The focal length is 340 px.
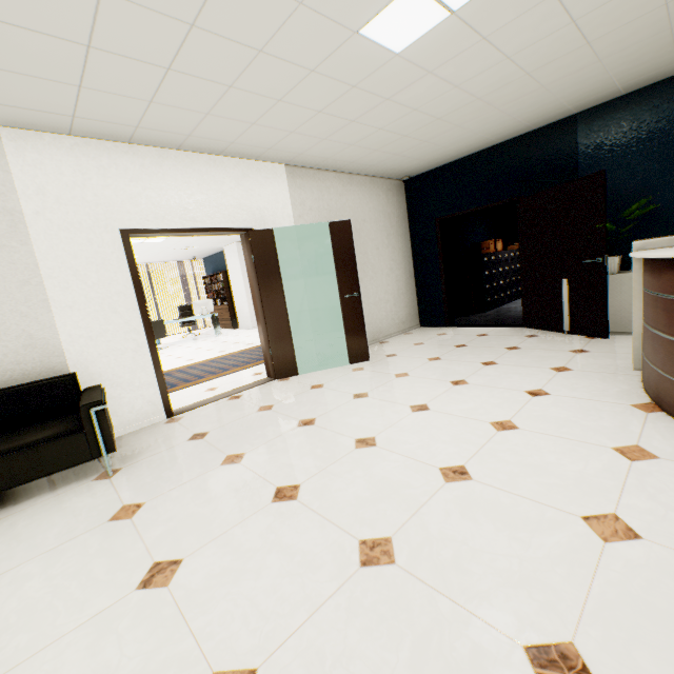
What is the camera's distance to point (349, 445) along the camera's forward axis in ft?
8.59

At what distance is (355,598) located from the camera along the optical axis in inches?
53.9

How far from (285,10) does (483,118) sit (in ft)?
10.4

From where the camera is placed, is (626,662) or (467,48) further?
(467,48)

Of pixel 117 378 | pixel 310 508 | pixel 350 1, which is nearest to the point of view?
pixel 310 508

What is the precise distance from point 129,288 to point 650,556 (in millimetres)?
4382

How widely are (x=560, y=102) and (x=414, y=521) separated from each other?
17.0ft

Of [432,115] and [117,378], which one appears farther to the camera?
[432,115]

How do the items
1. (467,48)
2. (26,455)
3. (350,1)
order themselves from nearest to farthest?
(350,1) → (26,455) → (467,48)

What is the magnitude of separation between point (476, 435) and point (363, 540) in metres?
1.25

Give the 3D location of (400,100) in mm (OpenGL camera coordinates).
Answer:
(669, 2484, -3541)

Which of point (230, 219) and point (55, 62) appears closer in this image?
point (55, 62)

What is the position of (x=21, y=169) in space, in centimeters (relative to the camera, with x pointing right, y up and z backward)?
(-283, 151, -302)

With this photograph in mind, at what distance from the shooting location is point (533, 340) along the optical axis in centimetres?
481

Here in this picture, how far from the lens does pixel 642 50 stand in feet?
10.8

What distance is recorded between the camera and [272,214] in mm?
4762

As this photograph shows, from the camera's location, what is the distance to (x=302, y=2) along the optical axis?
2119 millimetres

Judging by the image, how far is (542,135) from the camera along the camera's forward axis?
496 cm

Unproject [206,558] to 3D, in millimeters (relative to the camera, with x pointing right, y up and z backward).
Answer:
(-657, -1119, -1701)

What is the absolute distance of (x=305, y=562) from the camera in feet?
5.20

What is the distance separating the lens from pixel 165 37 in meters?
2.23

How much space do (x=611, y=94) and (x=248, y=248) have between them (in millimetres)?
4976

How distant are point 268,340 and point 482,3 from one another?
3.94 meters
